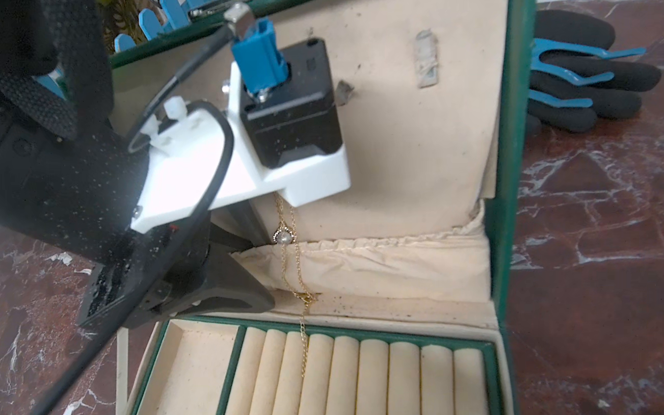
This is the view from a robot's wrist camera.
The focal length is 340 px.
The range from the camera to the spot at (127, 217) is 0.13 m.
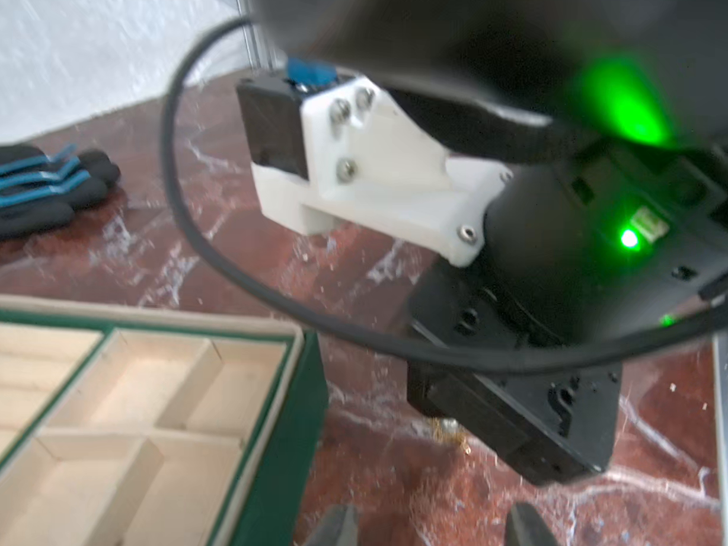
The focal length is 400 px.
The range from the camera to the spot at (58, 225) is 0.38 m.
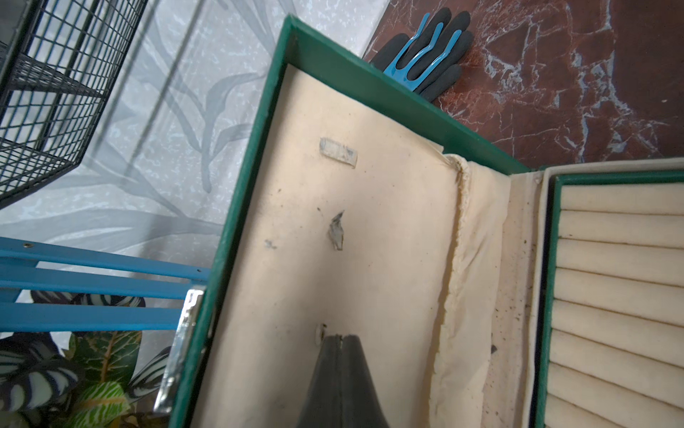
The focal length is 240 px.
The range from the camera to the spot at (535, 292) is 0.14 m.
